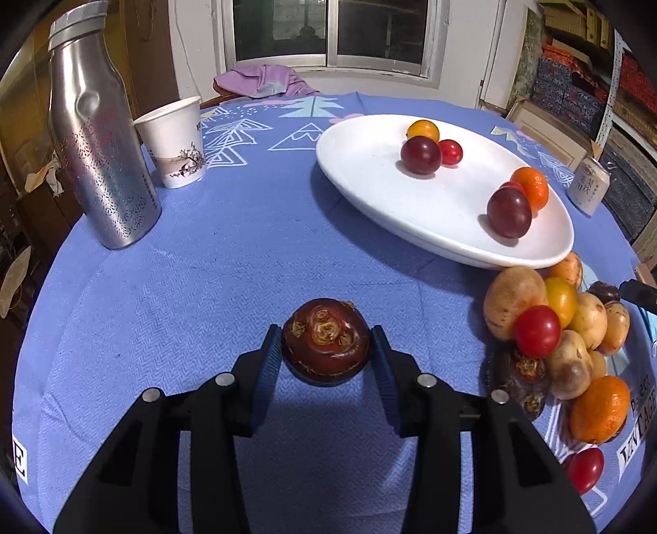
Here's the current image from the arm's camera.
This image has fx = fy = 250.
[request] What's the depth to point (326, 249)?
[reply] 17 centimeters
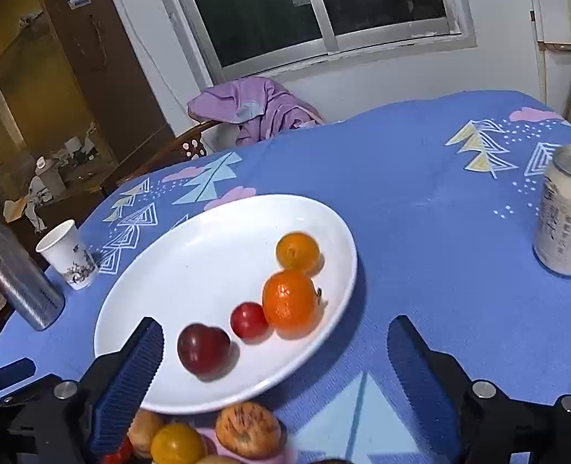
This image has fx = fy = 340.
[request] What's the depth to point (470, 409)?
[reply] 7 centimeters
